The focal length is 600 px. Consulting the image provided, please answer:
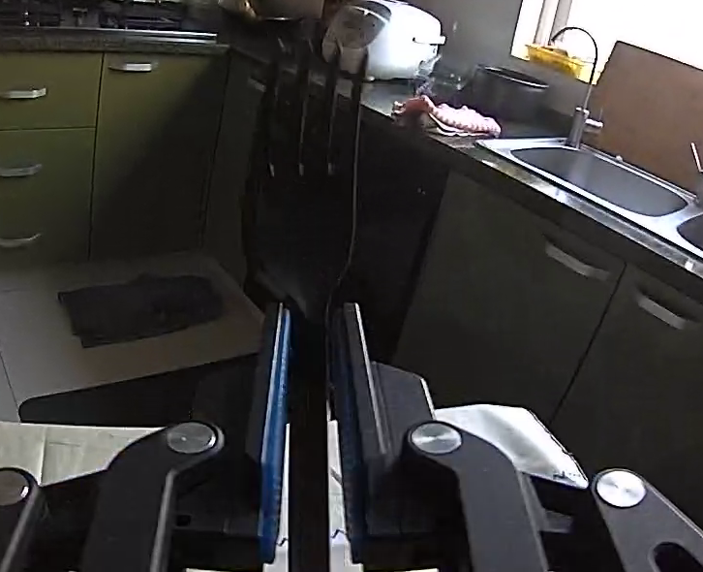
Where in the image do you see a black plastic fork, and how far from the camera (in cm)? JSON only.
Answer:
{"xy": [309, 203], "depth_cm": 13.6}

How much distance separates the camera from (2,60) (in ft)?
4.101

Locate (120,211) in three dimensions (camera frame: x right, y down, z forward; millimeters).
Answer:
(-708, -213, 1726)

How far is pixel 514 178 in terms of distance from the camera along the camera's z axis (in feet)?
3.333

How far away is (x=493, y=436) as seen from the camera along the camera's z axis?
544 millimetres

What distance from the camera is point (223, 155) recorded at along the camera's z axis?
69.84 inches

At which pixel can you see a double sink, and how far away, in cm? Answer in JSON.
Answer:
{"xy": [701, 212], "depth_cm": 107.8}

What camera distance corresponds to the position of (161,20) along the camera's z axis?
162.7 centimetres

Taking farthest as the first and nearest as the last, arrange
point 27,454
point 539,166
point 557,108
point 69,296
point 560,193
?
point 69,296 > point 557,108 > point 539,166 > point 560,193 > point 27,454

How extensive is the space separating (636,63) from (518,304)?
0.751m

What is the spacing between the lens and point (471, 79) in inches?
58.02

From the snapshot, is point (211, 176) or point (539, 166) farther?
point (211, 176)

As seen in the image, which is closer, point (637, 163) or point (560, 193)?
point (560, 193)

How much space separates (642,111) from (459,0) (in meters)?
0.700

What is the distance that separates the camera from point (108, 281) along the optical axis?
72.06 inches

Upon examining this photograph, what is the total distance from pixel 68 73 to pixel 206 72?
1.386 ft

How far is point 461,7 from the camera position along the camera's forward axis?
1.657 meters

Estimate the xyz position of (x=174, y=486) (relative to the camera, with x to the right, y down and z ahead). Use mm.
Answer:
(-22, 27, 73)

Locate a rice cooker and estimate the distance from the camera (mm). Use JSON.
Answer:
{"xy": [386, 38], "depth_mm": 1439}

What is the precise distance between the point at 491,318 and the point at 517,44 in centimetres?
88.9
